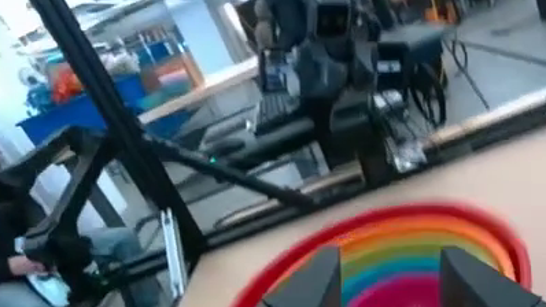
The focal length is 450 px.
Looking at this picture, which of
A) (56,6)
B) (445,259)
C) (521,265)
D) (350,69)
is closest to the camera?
(445,259)

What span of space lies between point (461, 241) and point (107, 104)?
57.8 centimetres

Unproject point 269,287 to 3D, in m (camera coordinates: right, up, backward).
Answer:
(-0.003, -0.133, -0.438)

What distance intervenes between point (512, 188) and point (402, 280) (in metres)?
0.273

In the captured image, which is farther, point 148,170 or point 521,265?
point 148,170

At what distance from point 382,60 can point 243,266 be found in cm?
38.1

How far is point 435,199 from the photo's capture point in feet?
2.046

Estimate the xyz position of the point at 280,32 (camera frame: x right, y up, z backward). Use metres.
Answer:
(0.012, 0.156, -0.594)

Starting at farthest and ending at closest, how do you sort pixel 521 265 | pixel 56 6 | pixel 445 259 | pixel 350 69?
pixel 56 6, pixel 350 69, pixel 521 265, pixel 445 259

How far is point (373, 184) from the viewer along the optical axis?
2.496 ft

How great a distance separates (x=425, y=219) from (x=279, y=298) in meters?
0.364

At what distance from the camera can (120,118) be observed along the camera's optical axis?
75.0 centimetres

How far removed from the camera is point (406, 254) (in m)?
0.403

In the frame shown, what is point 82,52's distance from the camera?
28.11 inches

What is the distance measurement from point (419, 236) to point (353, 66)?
233 mm

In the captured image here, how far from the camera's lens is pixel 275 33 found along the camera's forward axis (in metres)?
0.594

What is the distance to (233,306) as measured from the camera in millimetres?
417

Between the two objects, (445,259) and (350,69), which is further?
(350,69)

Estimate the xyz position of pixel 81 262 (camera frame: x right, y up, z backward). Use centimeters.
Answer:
(-37.9, -22.0, -93.1)

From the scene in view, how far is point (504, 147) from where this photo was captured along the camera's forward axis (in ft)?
2.202

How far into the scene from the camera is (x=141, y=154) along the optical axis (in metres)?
0.774

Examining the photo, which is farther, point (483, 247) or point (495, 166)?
point (495, 166)

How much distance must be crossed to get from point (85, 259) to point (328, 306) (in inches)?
37.49
